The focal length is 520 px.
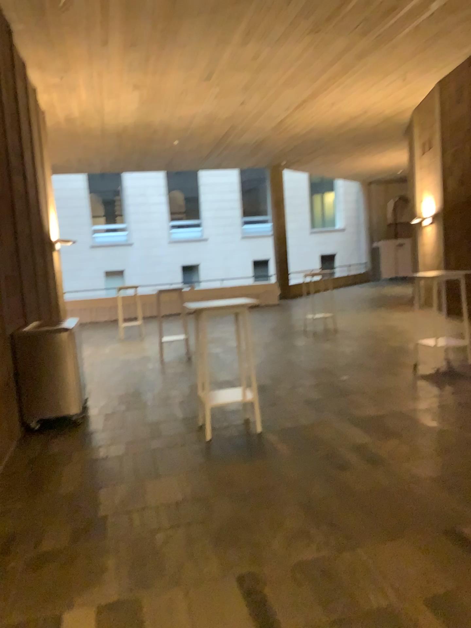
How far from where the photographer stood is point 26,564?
2.84m

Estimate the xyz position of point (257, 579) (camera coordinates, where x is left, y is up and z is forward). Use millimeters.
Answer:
(-111, -1307, 2520)

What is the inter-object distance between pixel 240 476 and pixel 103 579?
136cm

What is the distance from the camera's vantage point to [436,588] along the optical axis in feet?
7.75

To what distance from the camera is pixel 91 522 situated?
3.23m

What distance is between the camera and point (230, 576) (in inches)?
101

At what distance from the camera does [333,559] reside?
2639 millimetres

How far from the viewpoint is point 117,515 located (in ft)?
10.8

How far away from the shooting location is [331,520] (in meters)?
3.05

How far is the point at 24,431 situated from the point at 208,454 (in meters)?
1.93

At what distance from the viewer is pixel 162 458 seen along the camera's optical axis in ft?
13.9

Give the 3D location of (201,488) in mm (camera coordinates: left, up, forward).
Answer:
(230, -1252, 3625)

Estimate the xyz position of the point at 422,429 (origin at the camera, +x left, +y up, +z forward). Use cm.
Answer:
(-158, -103, 441)

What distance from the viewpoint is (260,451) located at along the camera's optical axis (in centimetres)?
423
